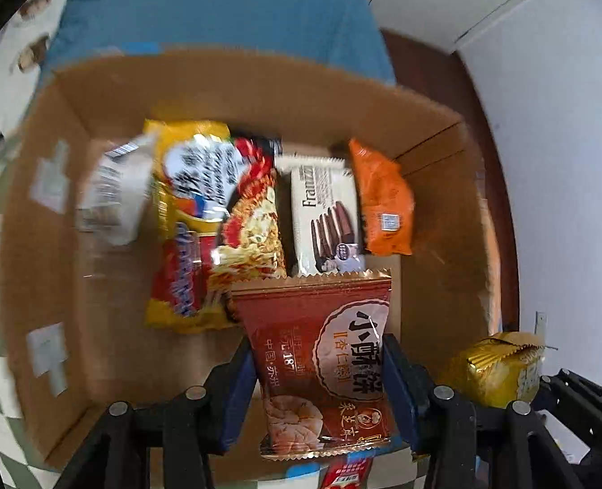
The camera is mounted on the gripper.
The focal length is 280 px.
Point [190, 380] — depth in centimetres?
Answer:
Roughly 19 centimetres.
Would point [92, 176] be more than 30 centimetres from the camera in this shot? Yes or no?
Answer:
No.
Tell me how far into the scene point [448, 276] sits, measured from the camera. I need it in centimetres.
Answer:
Roughly 19 centimetres.
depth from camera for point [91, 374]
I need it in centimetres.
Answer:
Roughly 15 centimetres.
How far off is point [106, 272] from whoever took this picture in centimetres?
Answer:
Roughly 17 centimetres.
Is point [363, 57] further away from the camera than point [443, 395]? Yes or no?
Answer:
Yes.
